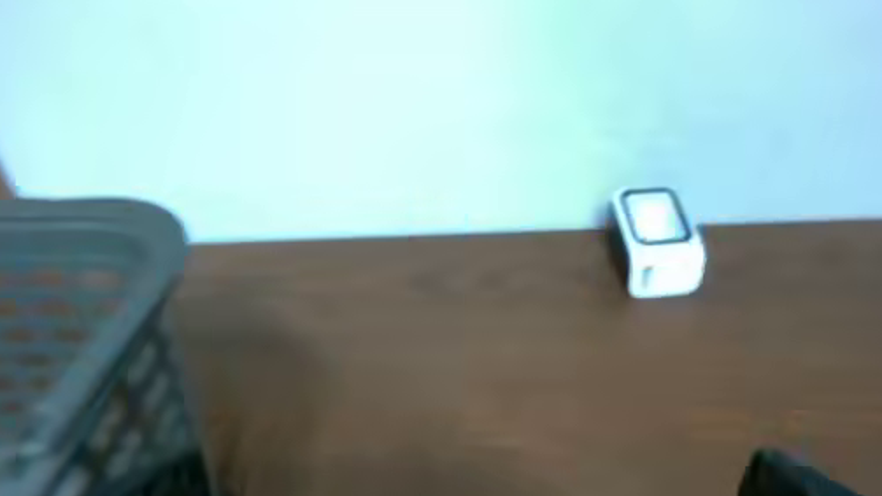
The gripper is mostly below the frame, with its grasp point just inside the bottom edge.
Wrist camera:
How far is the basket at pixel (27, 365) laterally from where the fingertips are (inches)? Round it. left 11 in
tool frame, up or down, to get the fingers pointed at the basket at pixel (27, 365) down
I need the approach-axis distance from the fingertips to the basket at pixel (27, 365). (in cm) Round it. 23 cm
